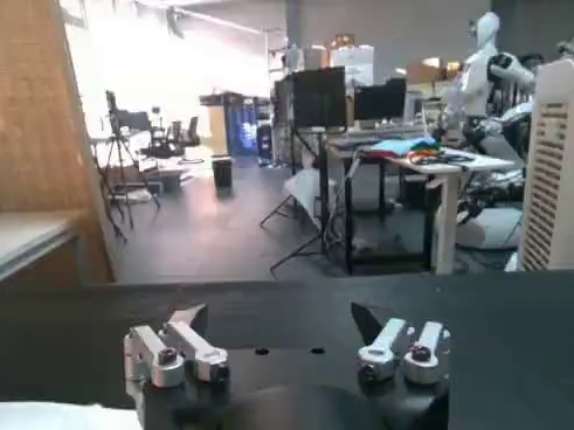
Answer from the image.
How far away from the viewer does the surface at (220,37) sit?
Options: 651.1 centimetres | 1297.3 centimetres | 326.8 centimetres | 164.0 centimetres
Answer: 651.1 centimetres
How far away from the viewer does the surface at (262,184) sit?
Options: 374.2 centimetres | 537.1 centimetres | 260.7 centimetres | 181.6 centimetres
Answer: 537.1 centimetres
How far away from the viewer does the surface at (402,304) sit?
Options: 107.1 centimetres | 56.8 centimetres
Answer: 56.8 centimetres
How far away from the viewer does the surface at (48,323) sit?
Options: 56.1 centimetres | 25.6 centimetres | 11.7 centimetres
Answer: 56.1 centimetres
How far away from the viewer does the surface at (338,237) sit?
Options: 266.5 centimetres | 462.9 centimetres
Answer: 266.5 centimetres
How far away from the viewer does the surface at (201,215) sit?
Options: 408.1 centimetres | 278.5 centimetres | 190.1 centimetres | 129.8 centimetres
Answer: 408.1 centimetres
